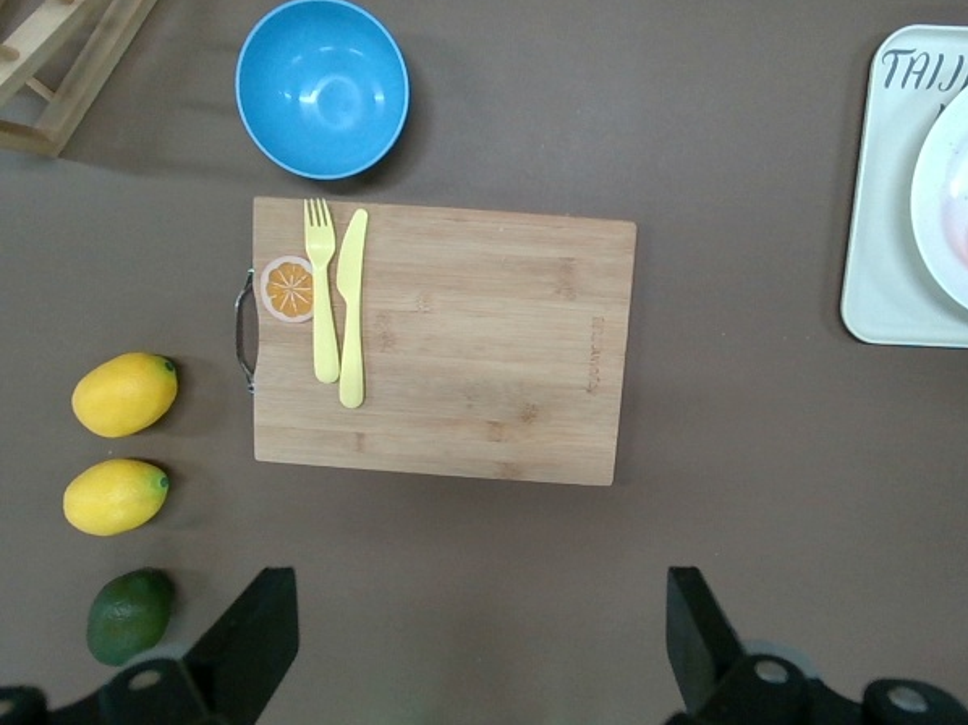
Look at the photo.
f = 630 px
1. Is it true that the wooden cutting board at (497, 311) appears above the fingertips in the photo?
Yes.
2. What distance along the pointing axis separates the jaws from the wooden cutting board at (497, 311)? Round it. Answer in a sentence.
Looking down the gripper's axis, the fingertips are behind the wooden cutting board at (497, 311) by 39 cm.
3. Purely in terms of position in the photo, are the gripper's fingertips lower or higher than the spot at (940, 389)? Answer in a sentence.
In the photo, the gripper's fingertips appear lower than the spot at (940, 389).
